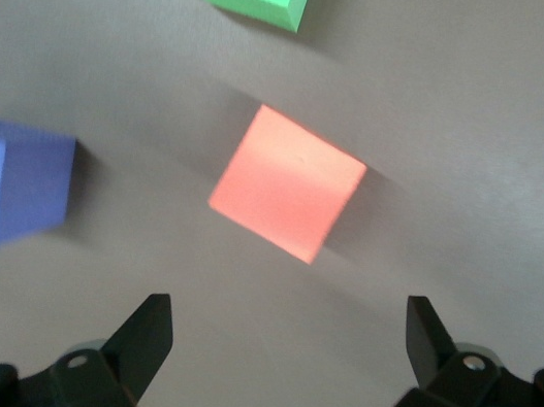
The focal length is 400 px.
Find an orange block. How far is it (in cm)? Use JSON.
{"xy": [286, 185], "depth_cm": 20.6}
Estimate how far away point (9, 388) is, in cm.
9.7
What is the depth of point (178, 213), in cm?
27.1
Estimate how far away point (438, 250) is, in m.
0.268
